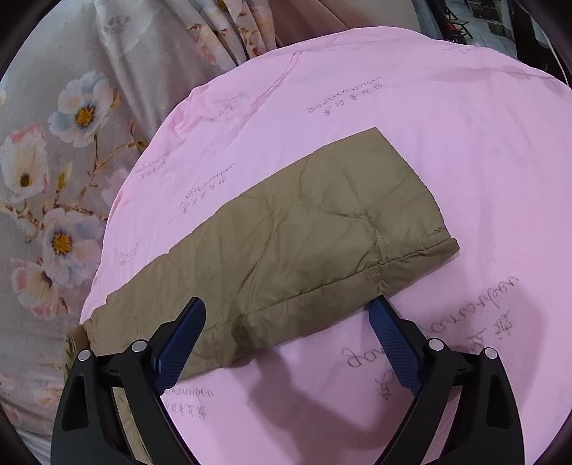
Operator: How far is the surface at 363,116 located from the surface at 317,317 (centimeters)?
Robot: Somewhere around 17.4cm.
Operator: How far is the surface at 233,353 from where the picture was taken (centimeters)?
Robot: 14.2cm from the camera.
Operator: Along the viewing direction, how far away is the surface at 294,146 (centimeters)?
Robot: The depth is 20.4cm.
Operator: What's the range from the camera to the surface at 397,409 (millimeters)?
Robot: 80mm from the camera.
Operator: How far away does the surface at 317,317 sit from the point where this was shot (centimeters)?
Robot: Estimated at 12.0cm.
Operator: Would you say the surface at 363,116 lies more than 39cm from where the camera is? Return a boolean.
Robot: False
